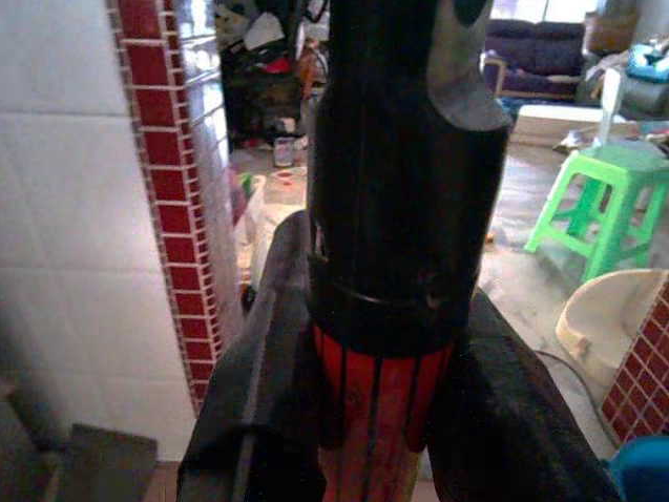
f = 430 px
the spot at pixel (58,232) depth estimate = 0.641 meters.
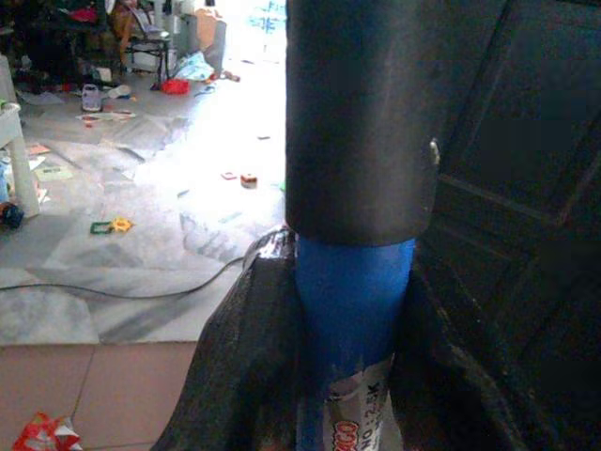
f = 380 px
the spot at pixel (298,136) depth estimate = 0.060 meters.
